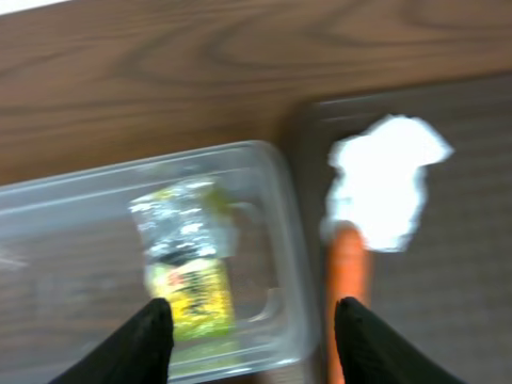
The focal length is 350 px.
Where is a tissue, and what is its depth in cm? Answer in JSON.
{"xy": [381, 159], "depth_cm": 28.4}
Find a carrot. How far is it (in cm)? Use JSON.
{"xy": [350, 260], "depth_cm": 26.0}
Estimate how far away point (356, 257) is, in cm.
26.1
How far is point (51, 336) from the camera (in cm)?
28.9
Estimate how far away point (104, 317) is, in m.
0.290
